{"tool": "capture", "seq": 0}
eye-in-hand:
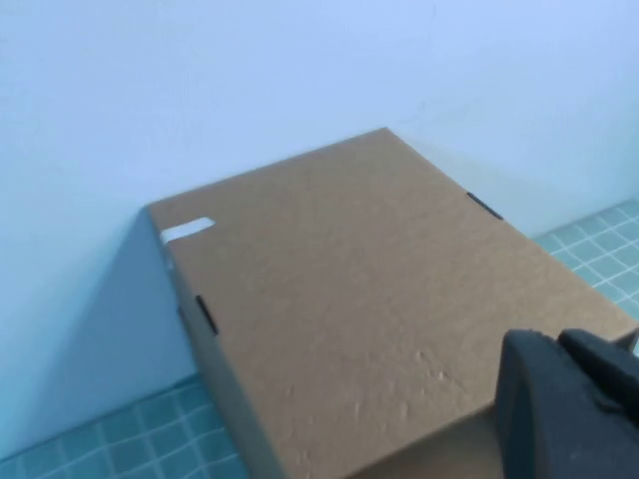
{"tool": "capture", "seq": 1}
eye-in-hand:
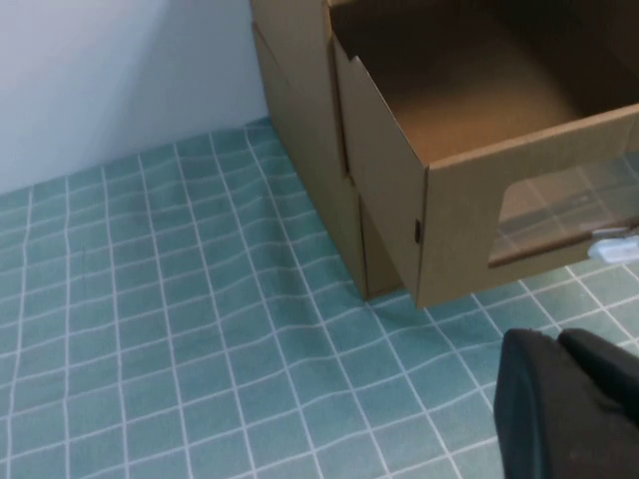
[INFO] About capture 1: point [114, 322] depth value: 500 mm
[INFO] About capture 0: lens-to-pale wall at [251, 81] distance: 488 mm
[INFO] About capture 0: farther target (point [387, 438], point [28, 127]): point [28, 127]
